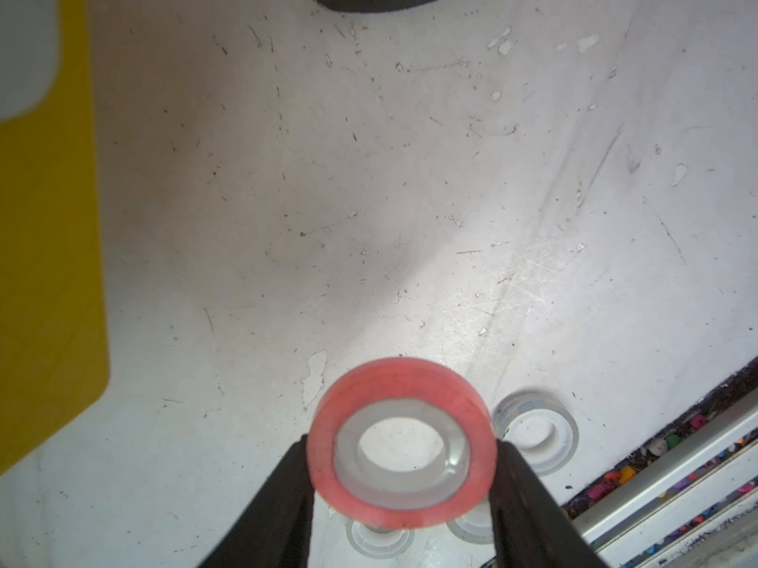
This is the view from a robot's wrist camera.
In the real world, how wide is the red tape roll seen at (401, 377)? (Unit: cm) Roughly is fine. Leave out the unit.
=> 5
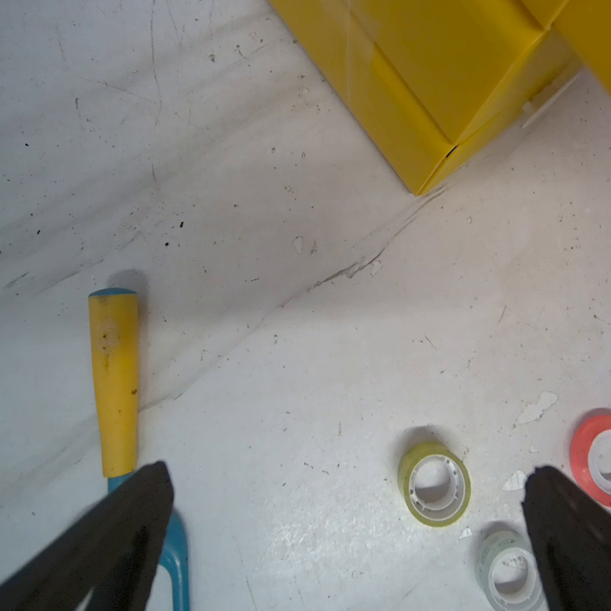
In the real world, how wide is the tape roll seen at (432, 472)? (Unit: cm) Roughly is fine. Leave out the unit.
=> 4
